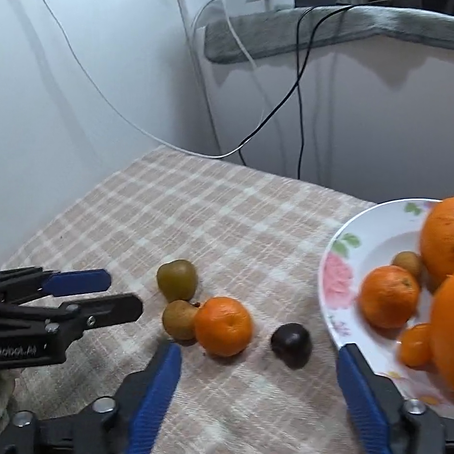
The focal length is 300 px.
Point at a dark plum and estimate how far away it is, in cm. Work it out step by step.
Position in the image: (291, 345)
Opposite edges: (279, 359), (306, 329)
Apparent size = √((306 − 279)² + (359 − 329)²) = 40 px
True size ≈ 2.4 cm
Distance from the camera = focal length × true size ÷ apparent size = 300 × 2.4 ÷ 40 = 18.0 cm
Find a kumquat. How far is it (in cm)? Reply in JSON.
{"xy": [416, 345], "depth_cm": 14.4}
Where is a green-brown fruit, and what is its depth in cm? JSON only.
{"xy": [177, 280], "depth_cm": 21.2}
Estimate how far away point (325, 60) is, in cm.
31.8
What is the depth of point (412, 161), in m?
0.34
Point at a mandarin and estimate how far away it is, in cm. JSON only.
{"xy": [224, 326], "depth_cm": 17.1}
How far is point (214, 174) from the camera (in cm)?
35.1
